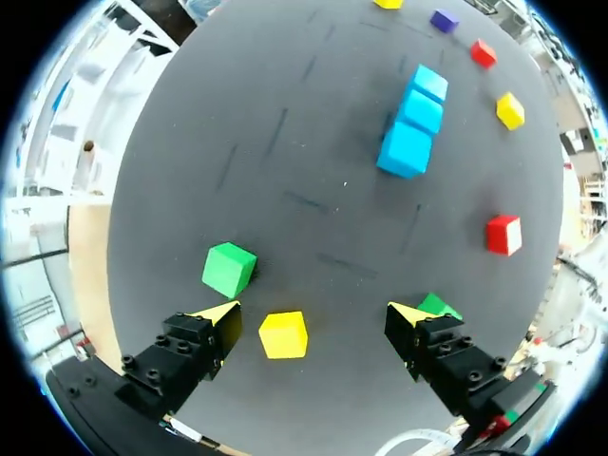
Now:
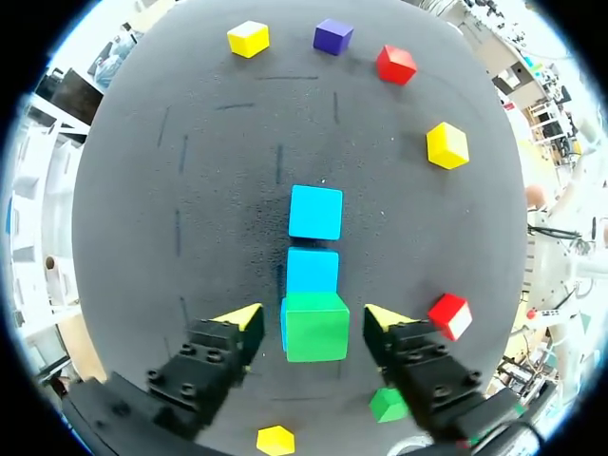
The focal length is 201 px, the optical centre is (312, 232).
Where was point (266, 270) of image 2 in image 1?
[378, 113]
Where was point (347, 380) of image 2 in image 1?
[408, 260]
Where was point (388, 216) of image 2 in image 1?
[468, 126]
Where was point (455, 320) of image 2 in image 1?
[511, 230]
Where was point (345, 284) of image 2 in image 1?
[434, 151]
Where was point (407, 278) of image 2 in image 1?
[476, 178]
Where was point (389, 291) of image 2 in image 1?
[463, 179]
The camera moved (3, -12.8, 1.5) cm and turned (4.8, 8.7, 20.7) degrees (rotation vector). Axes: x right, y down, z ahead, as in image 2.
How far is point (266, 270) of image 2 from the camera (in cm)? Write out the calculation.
In image 1: (378, 113)
Lens distortion: too large to triangulate
Estimated depth: about 14.2 cm
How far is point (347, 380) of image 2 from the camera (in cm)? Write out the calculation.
In image 1: (408, 260)
Lens distortion: too large to triangulate
Estimated depth: about 14.8 cm
